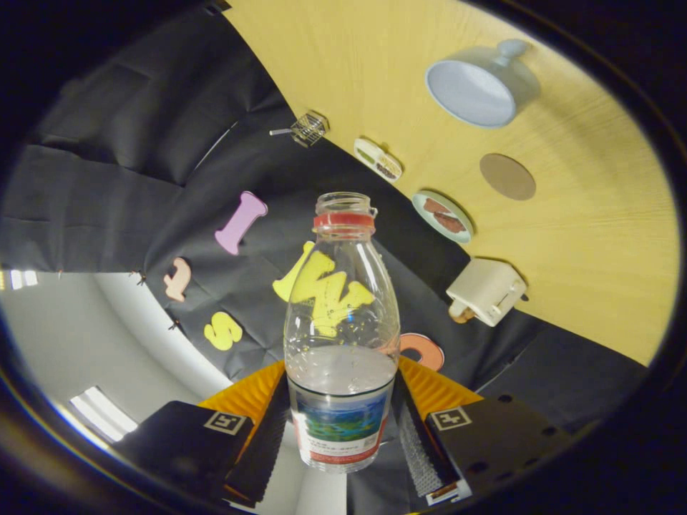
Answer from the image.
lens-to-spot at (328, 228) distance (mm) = 108
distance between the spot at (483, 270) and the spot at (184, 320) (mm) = 1486
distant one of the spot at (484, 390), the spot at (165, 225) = spot at (165, 225)
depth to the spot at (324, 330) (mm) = 96
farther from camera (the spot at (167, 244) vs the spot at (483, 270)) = spot at (167, 244)
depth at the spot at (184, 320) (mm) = 1110
